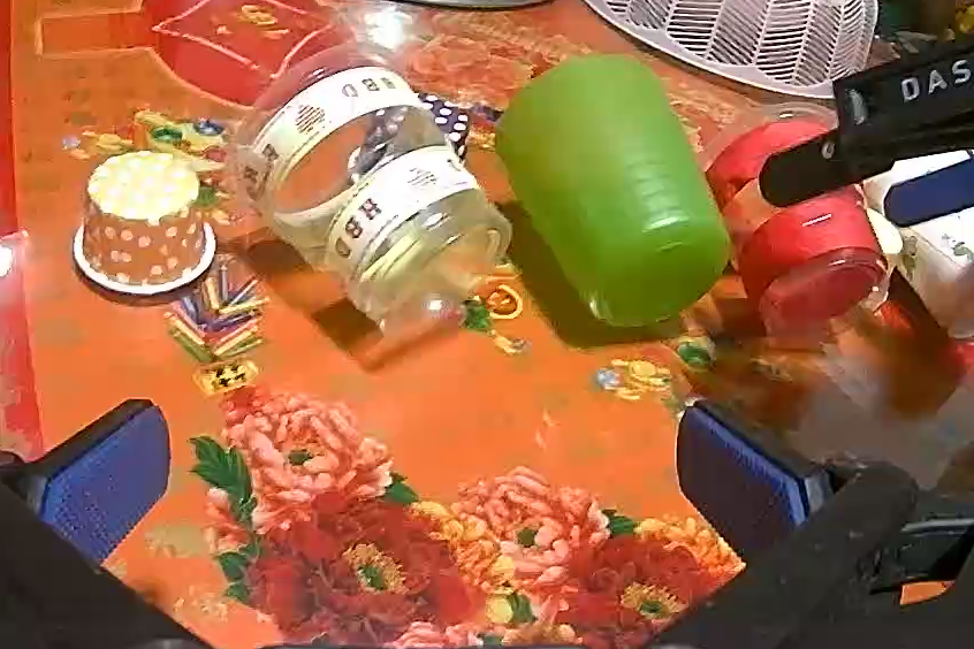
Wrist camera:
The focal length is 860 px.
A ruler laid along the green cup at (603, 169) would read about 0.100m.
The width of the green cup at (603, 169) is 0.063m.
